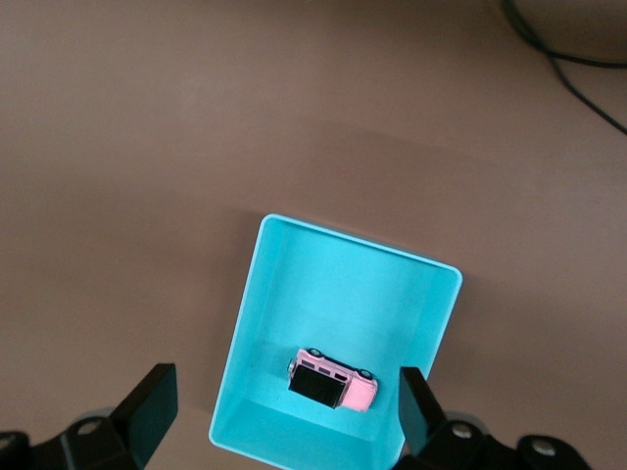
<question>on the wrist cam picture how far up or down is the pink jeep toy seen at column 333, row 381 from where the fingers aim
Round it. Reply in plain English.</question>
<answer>Nudge it 17cm down.</answer>
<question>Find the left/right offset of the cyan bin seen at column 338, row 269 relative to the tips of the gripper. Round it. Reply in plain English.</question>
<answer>Just about 5cm right.</answer>
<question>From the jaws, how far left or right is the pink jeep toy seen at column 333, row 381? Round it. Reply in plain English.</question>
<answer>4cm right, roughly.</answer>
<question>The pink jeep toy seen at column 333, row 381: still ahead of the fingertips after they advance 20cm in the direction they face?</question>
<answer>yes</answer>
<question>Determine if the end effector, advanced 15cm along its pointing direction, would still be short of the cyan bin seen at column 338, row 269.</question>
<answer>yes</answer>
